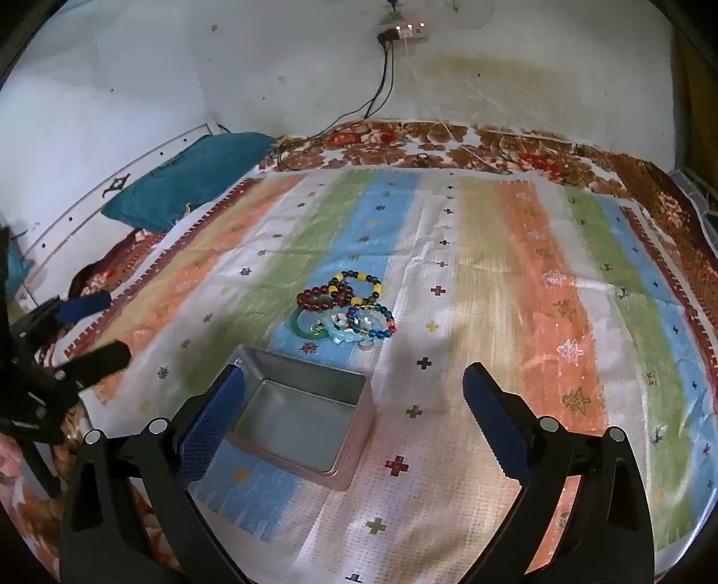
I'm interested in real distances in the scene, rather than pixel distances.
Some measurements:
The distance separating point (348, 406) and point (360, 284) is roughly 19.0cm.
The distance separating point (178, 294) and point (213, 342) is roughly 18.5cm.
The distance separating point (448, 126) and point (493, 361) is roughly 84.0cm.
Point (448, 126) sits 78.8cm from the camera.
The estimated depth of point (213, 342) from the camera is 34.8cm.
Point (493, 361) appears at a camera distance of 27.9cm.
